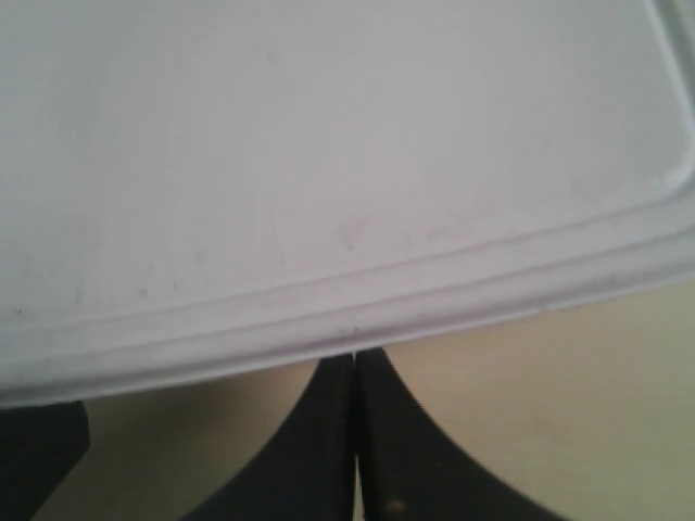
Does pixel x=212, y=498 fall at a range of less than 40 millimeters from the camera? Write 1 for yes and 0 for no.
0

Let me know the depth of pixel x=666, y=386. (in mm)
around 144 millimeters

distance camera pixel x=635, y=337
(in mm)
around 149 millimeters

How far back from the lens is pixel x=371, y=442, in mm?
around 82 millimeters

